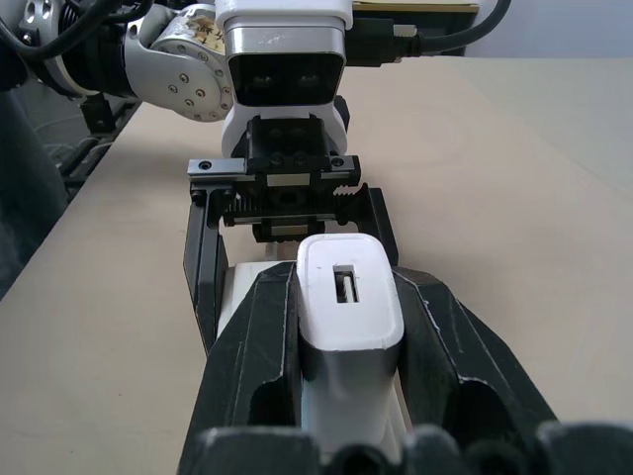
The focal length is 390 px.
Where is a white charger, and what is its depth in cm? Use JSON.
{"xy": [350, 314], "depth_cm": 8.0}
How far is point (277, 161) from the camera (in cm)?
15.3
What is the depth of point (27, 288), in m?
0.192
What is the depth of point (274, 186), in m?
0.161
